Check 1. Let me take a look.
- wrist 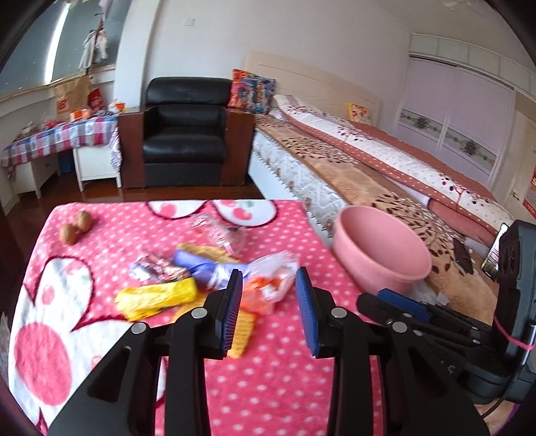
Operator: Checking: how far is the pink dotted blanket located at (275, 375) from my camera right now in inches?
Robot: 6.4 inches
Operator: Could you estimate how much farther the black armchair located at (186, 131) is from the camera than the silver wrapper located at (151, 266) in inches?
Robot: 42.9 inches
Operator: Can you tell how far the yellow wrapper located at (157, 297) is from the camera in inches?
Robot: 7.0 inches
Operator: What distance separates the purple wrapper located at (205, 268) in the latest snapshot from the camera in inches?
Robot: 8.8 inches
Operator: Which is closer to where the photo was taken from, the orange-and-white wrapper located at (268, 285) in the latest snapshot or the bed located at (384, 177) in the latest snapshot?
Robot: the orange-and-white wrapper
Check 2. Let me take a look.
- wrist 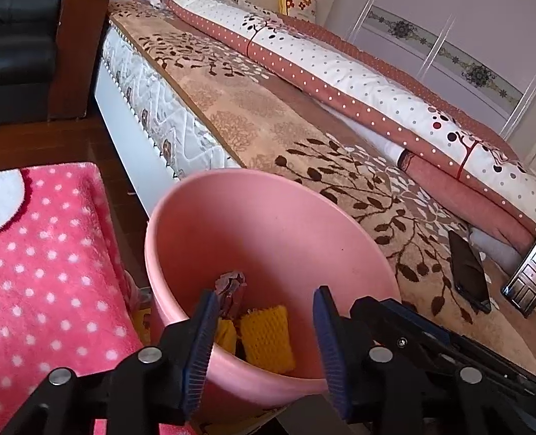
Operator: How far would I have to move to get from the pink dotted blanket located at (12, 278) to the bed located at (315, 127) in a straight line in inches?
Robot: 19.8 inches
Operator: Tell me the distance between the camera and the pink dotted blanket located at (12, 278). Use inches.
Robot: 6.2 inches
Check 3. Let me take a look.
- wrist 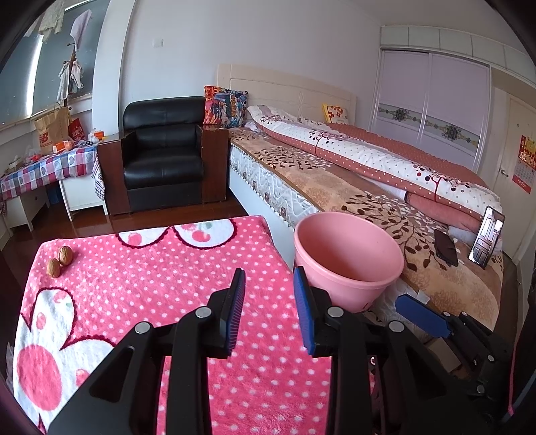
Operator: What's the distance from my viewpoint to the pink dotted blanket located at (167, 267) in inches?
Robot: 11.8 inches
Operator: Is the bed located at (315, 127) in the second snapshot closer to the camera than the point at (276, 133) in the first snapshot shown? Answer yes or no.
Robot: yes
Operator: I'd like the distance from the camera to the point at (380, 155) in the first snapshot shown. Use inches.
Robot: 28.9 inches
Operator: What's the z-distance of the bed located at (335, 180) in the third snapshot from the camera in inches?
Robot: 27.6 inches
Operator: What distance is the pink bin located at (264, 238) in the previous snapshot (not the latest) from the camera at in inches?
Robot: 14.2 inches
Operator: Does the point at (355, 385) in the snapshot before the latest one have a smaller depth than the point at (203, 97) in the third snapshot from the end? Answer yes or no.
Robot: yes
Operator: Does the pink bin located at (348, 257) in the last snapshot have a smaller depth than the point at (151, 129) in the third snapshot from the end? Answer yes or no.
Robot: yes
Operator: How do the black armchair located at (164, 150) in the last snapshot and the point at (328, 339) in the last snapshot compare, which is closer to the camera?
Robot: the point at (328, 339) in the last snapshot
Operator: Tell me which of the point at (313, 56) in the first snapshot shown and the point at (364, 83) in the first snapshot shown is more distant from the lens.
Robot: the point at (364, 83) in the first snapshot shown
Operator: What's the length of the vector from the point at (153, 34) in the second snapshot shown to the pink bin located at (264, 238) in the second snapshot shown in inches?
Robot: 29.1 inches
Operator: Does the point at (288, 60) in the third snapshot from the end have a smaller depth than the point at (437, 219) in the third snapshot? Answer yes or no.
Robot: no
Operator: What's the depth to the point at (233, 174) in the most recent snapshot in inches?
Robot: 55.0 inches
